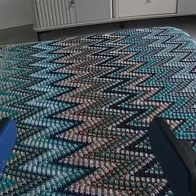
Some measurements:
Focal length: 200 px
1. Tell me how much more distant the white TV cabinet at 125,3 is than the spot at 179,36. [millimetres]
991
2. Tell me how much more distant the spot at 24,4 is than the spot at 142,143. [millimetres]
1279
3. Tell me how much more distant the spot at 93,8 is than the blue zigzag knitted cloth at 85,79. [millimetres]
1080
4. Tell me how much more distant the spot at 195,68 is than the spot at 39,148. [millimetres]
114
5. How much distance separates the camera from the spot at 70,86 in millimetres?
356
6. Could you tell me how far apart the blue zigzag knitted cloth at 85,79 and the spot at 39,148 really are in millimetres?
158
